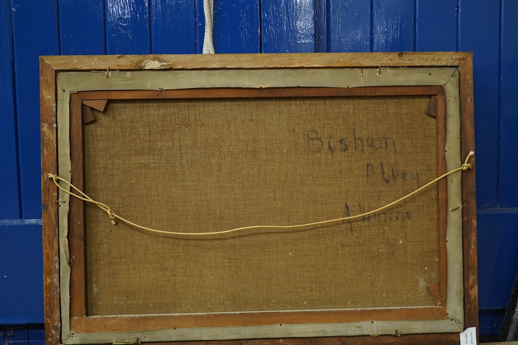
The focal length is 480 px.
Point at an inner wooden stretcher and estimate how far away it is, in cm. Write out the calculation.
Pixel: (249, 189)
Edges: (68, 218), (444, 198)
Size in the image = sqrt((444 - 68)^2 + (218 - 198)^2) = 377 px
Actual size ≈ 62.0 cm
Depth = focal length * actual size / size in the image = 480 * 62.0 / 377 = 78.9 cm
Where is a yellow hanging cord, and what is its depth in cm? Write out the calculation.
Pixel: (240, 229)
Edges: (65, 191), (469, 166)
Size in the image = sqrt((469 - 65)^2 + (191 - 166)^2) = 405 px
Actual size ≈ 65.1 cm
Depth = focal length * actual size / size in the image = 480 * 65.1 / 405 = 77.2 cm
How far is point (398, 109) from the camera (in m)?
0.789
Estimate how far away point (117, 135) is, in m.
0.775
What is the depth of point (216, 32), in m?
0.864
